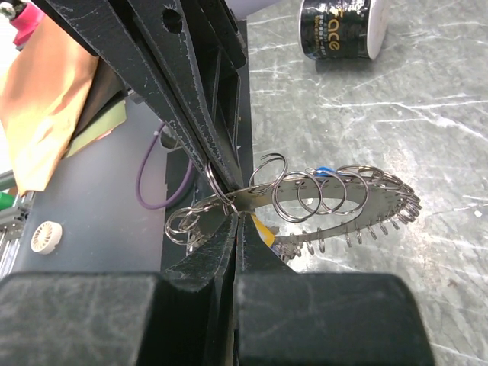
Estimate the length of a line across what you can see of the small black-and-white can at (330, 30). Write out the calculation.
Physical size ~ 12.5 cm
Edge pixels: (299, 30), (386, 30)
Apparent size = 386 - 299 = 87 px
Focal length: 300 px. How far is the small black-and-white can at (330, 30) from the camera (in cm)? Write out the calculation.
Depth = focal length * physical size / apparent size = 300 * 12.5 / 87 = 43.1 cm
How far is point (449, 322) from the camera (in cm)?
28.6
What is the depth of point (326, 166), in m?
0.412
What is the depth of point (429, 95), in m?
0.394
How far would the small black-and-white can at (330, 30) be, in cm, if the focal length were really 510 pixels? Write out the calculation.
Depth = focal length * physical size / apparent size = 510 * 12.5 / 87 = 73.3 cm
